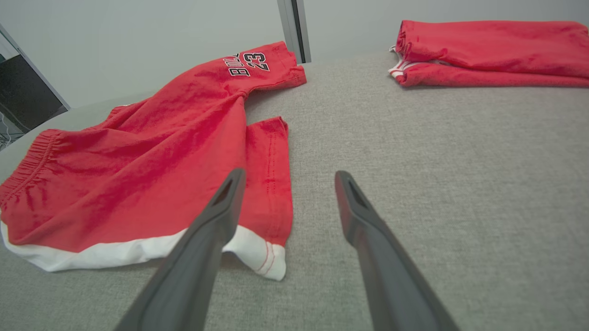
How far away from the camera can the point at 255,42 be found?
0.662 metres

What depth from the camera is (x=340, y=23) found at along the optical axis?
0.616m

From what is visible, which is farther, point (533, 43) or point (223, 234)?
point (533, 43)

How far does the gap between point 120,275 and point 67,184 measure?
0.367 feet

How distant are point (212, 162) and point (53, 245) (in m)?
0.140

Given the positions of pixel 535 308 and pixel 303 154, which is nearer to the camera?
pixel 535 308

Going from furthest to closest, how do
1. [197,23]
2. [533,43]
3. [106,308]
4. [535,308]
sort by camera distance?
[197,23]
[533,43]
[106,308]
[535,308]

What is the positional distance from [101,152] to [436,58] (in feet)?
1.186

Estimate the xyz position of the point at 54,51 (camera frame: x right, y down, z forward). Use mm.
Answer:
(-869, -411, 773)

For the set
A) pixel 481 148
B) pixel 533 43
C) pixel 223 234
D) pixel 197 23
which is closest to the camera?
pixel 223 234

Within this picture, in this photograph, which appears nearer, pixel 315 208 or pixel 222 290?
pixel 222 290

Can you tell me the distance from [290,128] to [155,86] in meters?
0.800

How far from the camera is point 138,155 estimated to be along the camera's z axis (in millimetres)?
230

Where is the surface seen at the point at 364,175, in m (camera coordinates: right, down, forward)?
(0.052, 0.007, 0.174)

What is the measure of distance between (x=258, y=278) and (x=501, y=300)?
0.129 m

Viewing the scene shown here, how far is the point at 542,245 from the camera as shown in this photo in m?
0.121

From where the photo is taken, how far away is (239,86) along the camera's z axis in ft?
0.925

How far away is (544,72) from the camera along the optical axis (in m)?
0.218

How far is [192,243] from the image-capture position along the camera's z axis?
67 millimetres

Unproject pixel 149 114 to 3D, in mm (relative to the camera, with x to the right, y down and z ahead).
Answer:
(-168, -59, 261)

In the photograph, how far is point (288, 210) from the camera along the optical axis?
0.162 metres

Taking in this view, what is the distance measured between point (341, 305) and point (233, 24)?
73.1cm

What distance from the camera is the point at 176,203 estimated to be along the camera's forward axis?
0.182 metres
